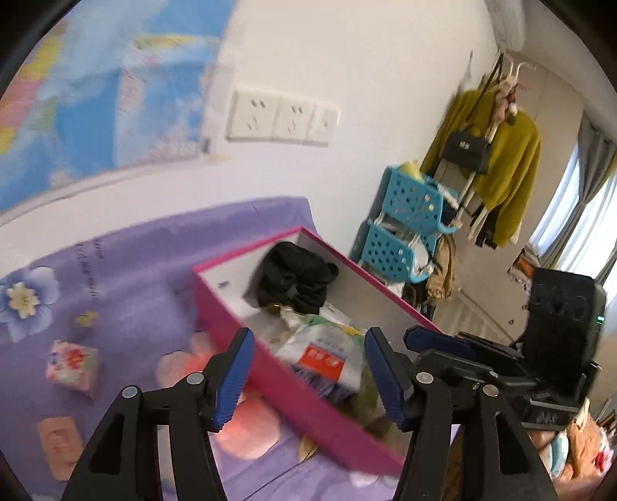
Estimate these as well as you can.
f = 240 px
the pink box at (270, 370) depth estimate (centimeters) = 19.6
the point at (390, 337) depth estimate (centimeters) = 31.2
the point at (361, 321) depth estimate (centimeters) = 33.4
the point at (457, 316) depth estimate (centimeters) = 164.5
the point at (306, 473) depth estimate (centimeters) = 18.2
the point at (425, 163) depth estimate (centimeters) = 91.6
